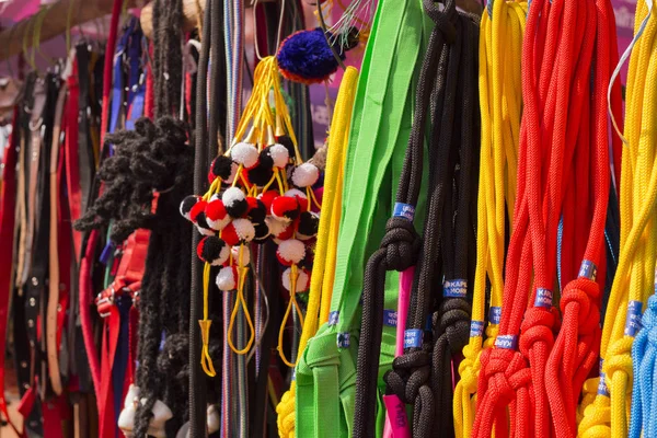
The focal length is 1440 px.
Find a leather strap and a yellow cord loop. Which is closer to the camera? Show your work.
Leather strap: at (55, 252), depth ≈ 226.4 cm
Yellow cord loop: at (243, 306), depth ≈ 166.8 cm
Comparison: 166.8 < 226.4
Answer: yellow cord loop
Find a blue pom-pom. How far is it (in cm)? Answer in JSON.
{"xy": [307, 57], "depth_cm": 168.2}
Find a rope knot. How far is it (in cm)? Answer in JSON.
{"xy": [408, 375], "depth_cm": 137.2}
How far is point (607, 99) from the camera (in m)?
1.376
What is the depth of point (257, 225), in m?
1.599
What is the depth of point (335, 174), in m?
1.511
